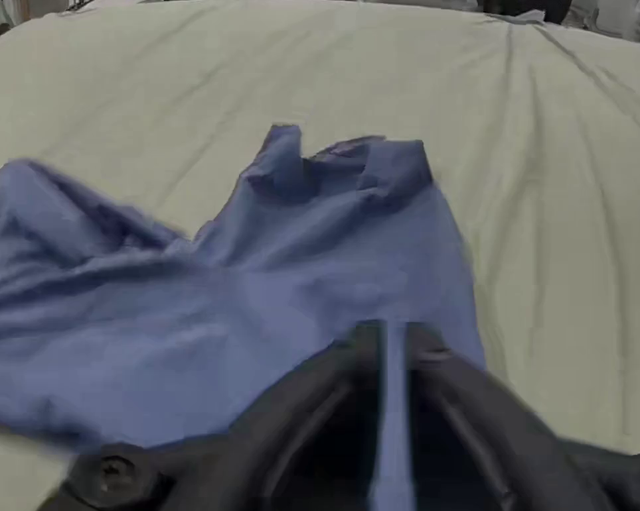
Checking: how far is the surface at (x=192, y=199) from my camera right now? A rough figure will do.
About 31cm
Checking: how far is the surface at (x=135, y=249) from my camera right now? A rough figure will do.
About 26cm
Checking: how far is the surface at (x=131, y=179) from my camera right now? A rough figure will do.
About 33cm
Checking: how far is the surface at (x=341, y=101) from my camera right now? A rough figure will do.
About 41cm
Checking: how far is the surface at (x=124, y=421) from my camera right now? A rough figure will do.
About 19cm
